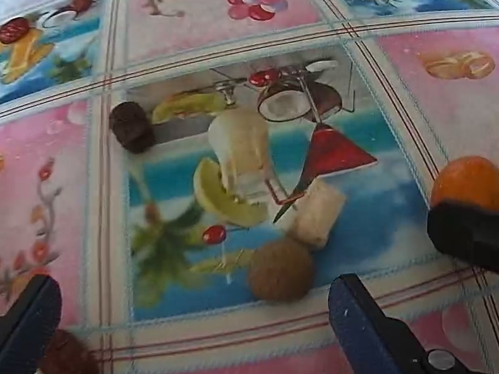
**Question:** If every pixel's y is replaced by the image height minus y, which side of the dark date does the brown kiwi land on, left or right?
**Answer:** Right

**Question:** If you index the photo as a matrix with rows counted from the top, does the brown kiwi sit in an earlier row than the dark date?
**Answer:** Yes

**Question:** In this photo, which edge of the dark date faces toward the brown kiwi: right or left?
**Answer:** Right

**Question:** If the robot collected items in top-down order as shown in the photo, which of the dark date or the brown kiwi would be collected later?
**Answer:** The dark date

